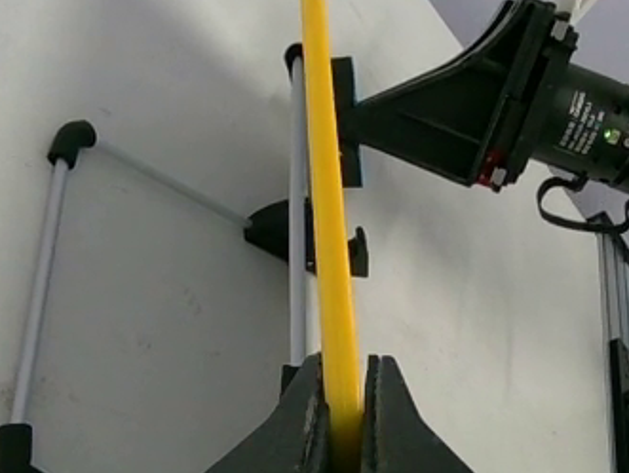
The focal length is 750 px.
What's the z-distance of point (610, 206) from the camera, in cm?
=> 90.8 cm
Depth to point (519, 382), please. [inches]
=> 21.6 in
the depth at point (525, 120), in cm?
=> 37.7 cm
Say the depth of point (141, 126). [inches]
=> 14.4 in
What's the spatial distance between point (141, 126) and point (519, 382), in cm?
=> 34.1 cm
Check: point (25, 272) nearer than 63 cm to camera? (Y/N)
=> Y
